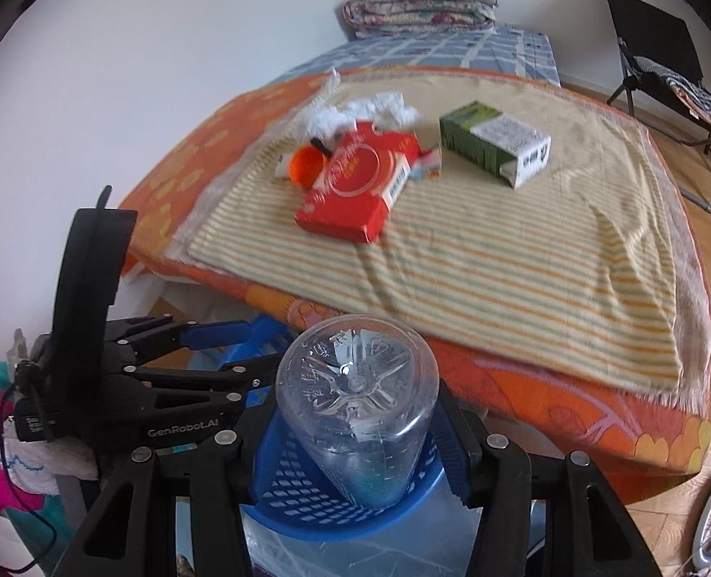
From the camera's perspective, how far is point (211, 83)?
74.7 cm

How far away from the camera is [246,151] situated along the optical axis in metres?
0.444

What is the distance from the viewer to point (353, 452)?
8.9cm

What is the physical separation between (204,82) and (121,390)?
1.050m

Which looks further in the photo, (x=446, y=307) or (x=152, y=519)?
(x=446, y=307)

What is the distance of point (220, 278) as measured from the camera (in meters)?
0.291

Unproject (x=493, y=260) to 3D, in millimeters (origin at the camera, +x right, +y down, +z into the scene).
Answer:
(108, -23, 216)

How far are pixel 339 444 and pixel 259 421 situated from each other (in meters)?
0.027

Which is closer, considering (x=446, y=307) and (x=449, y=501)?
(x=446, y=307)

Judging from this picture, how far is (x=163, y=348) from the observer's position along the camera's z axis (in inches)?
6.73

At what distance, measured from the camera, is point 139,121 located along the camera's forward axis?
23.68 inches

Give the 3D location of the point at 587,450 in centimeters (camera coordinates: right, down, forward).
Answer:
(16.1, 10.9, 13.5)

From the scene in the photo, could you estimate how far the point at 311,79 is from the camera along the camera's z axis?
661 millimetres

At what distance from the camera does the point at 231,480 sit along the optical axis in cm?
5.9

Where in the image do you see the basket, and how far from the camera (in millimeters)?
(308, 505), 263 millimeters

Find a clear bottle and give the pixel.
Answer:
(356, 403)

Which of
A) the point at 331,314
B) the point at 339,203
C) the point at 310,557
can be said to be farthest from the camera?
the point at 310,557

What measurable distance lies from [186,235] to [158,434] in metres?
0.333

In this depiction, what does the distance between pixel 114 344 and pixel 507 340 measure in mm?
252
